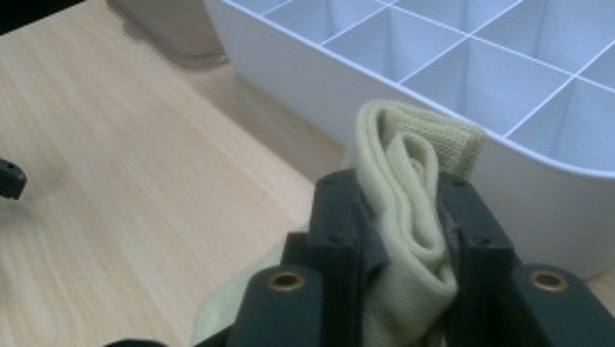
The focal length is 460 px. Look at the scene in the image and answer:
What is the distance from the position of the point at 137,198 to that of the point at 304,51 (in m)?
0.140

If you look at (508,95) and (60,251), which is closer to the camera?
(508,95)

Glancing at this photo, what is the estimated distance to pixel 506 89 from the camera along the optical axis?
240 millimetres

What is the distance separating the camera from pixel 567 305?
6.0 cm

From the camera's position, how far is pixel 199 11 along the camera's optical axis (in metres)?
0.448

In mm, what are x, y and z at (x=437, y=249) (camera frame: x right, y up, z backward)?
(23, -14, -81)

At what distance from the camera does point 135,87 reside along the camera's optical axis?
377 mm

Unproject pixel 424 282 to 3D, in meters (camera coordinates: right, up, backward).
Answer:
(0.020, -0.019, -0.076)

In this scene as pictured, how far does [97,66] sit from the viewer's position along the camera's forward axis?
0.414 metres

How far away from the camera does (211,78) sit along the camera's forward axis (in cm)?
36.6

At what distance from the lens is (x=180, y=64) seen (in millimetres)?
387

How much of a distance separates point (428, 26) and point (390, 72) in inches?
2.08

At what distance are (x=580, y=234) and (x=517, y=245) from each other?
28 mm

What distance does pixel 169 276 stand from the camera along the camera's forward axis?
9.58 inches

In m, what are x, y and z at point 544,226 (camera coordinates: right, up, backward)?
(0.092, -0.020, -0.169)

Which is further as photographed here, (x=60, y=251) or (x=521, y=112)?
(x=60, y=251)

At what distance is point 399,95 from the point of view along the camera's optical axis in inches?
7.35

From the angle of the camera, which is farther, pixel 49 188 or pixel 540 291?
pixel 49 188

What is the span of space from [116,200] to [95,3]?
31.8 cm

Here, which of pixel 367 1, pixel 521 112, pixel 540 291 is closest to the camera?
pixel 540 291

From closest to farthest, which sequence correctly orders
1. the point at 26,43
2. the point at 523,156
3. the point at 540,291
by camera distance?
1. the point at 540,291
2. the point at 523,156
3. the point at 26,43

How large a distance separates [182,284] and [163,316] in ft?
0.058

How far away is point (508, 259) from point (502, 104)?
19.8 cm
